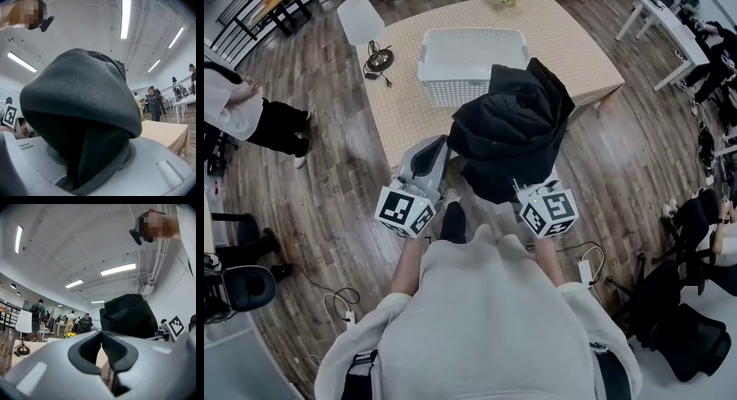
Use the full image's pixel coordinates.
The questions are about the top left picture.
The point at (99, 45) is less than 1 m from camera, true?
nope

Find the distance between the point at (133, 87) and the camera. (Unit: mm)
~3957 mm

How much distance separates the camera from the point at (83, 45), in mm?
~1771 mm

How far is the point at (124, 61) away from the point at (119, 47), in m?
~1.071 m

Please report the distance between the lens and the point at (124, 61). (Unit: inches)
~116.4 in

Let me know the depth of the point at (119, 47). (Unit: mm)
~2074 mm

